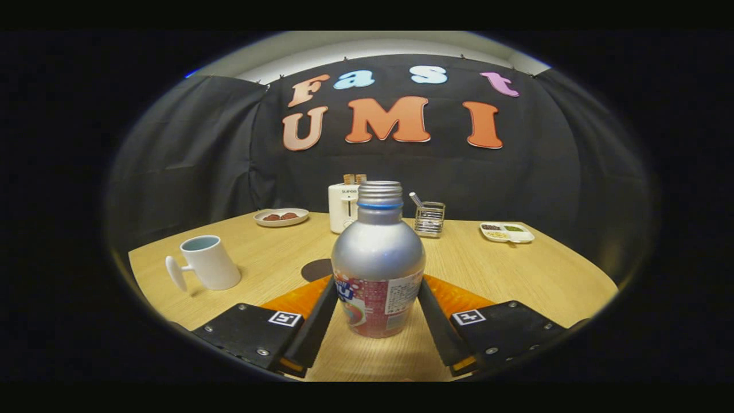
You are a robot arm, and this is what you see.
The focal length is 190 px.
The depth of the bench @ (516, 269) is 0.265 m.
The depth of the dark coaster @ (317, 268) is 0.304 m.
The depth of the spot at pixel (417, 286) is 0.123 m.
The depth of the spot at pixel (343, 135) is 0.763 m.
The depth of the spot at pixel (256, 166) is 0.897 m.
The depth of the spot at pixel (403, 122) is 0.687 m.
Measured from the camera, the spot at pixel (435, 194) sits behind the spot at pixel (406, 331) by 0.586 m.
